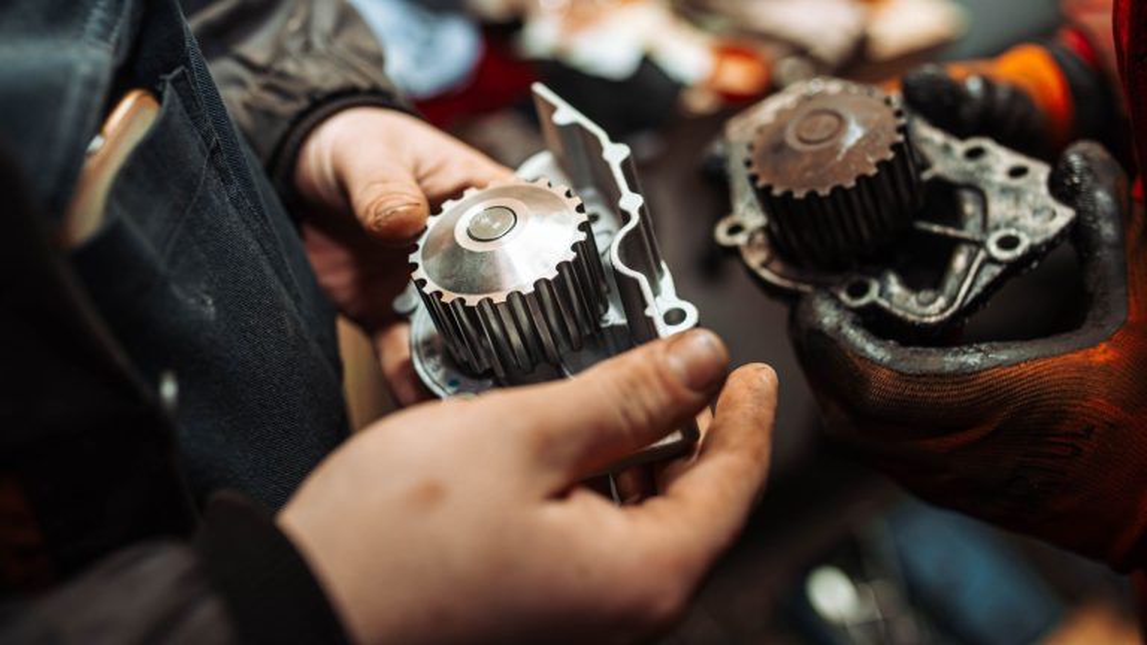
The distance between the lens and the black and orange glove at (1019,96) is 19.0 inches.
